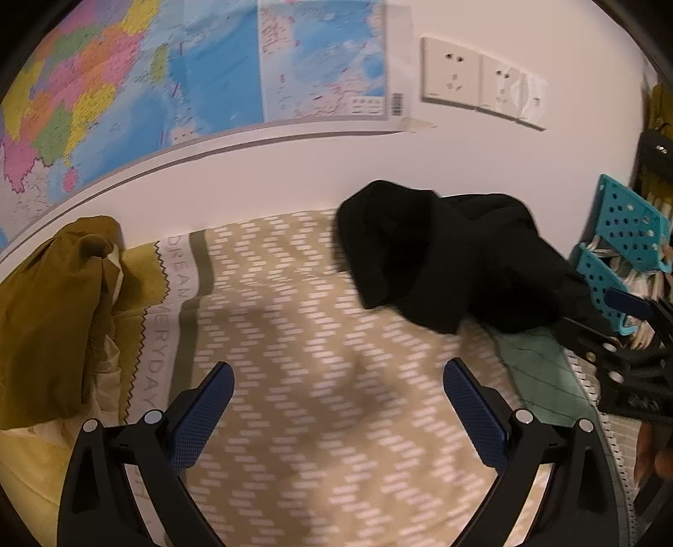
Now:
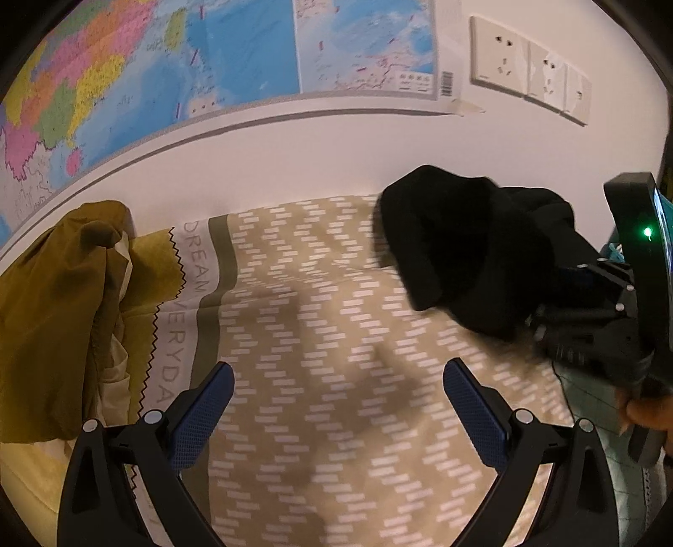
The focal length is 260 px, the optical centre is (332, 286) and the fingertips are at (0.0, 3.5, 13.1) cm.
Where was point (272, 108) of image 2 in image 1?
[241, 136]
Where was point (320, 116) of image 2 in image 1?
[283, 141]
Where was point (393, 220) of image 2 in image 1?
[349, 231]
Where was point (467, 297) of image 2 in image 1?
[409, 295]
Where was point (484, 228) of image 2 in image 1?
[426, 235]
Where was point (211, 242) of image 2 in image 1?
[191, 254]
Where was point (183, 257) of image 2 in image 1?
[167, 267]
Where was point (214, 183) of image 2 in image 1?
[193, 202]
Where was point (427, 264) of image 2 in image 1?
[375, 268]
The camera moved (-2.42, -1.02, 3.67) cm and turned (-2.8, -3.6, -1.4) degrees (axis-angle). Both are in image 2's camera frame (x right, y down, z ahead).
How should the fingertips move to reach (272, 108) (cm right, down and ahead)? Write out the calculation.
Same point in image 1: (241, 136)
Lens distortion: too large to triangulate
Depth by eye: about 19.9 cm
Right of the camera: about -5.7 cm
Down from the camera: about -16.8 cm
From the fingertips = (right, down, depth) - fingertips = (-5.7, -16.8, 19.9) - (0.0, 3.5, 13.1) = (-5.7, -20.3, 6.8) cm
Between the fingers? no
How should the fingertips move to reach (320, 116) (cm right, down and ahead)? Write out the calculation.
Same point in image 1: (283, 141)
Lens distortion: too large to triangulate
Depth by eye: about 21.3 cm
Right of the camera: about -1.2 cm
Down from the camera: about -16.5 cm
From the fingertips = (right, down, depth) - fingertips = (-1.2, -16.5, 21.3) - (0.0, 3.5, 13.1) = (-1.2, -20.0, 8.2) cm
Between the fingers? no
